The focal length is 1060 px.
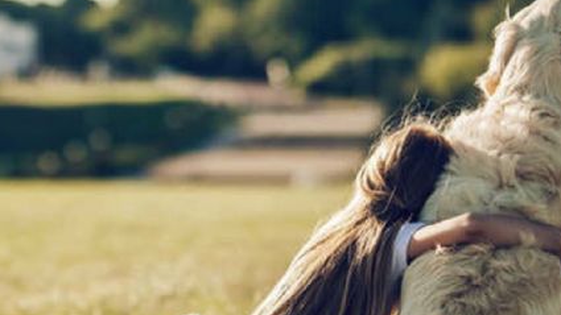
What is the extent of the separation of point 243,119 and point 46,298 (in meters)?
52.7

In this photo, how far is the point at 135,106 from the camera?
5946 centimetres

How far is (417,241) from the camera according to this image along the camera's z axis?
3.59m

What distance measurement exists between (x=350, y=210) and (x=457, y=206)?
1.41 feet

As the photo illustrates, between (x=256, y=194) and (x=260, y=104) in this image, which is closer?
(x=256, y=194)

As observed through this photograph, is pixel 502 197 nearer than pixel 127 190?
Yes

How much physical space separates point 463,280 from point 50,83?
74046mm

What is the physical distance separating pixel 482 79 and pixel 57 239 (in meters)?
13.6

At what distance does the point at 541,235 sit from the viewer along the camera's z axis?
3.48m

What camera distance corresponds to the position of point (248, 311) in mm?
8816

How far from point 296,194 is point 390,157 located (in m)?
23.7

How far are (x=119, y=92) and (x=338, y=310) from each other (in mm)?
66917

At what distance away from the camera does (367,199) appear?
3773 millimetres

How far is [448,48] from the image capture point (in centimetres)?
5900

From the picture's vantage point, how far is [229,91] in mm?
71760

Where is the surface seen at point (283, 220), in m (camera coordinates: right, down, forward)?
(0.05, 1.11, 18.47)

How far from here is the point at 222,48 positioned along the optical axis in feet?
259

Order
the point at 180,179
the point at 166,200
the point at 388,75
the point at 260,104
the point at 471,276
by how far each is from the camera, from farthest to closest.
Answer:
the point at 260,104 > the point at 388,75 > the point at 180,179 > the point at 166,200 > the point at 471,276

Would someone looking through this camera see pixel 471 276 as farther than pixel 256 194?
No

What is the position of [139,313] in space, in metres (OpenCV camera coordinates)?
(-1.21, 1.34, 9.10)

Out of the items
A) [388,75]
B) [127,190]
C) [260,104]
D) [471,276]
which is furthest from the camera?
[260,104]

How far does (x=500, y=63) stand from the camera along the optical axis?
12.6 ft

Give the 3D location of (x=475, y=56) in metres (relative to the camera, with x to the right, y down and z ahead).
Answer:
(9.22, -4.80, 49.87)
